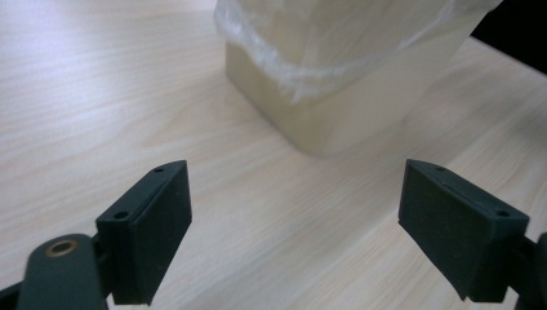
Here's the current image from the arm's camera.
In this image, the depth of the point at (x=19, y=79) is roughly 8.1 in.
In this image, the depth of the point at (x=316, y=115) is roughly 7.6 in.
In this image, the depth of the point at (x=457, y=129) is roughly 10.7 in.
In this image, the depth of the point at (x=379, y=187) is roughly 8.0 in.
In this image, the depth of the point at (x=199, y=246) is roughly 6.0 in.
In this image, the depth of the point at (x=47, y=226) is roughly 5.7 in.
